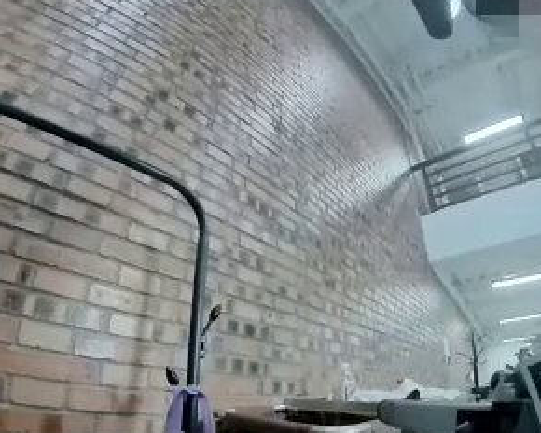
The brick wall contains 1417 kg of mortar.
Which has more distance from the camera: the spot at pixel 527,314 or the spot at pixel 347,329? the spot at pixel 527,314
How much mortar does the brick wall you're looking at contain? 1417 kg
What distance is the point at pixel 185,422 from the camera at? 1.3 ft
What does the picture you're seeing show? It shows a tilted view up along a tall brick wall inside a large room, with a bent dark metal pole in front of it and a railed upper level on the right.
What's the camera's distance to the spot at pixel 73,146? 2.3 ft
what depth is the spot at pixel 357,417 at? 2.1 ft
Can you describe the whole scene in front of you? A tall tan and brown brick wall fills most of my view, with a dark curved metal pole in front of it and something purple at the pole's lower end. On the right there is an upper level with a railing, along with a white ceiling and bright strip lights. Cluttered table-like surfaces run along the bottom.
